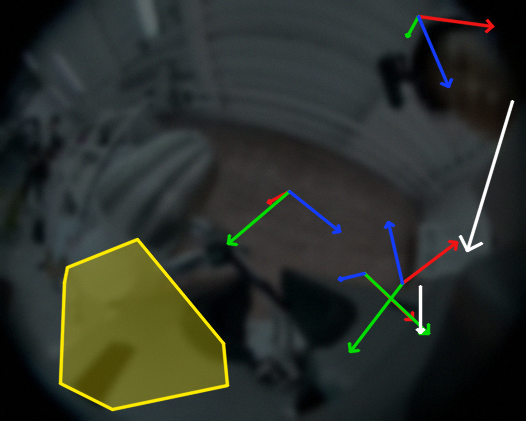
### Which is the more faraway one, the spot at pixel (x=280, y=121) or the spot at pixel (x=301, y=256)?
the spot at pixel (x=280, y=121)

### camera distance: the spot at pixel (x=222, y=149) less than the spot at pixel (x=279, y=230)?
no

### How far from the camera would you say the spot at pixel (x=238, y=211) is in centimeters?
~110.5cm

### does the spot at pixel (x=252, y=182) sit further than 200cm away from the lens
no

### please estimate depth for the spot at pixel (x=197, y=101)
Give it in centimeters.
~115.5cm

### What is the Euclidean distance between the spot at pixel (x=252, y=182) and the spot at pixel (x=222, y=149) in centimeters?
~54.7cm

